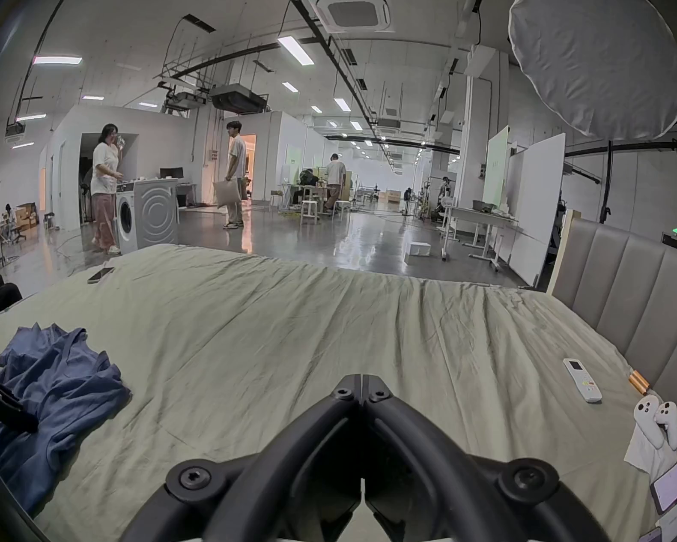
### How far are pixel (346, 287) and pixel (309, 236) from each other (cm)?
313.5 centimeters

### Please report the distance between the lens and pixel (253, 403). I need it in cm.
31.4 centimeters

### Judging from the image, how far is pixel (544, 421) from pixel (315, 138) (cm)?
810.7 centimeters

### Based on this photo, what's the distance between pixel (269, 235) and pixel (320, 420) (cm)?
385.3 centimeters

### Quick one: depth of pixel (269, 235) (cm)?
372.3 centimeters

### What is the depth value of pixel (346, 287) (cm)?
75.1 centimeters

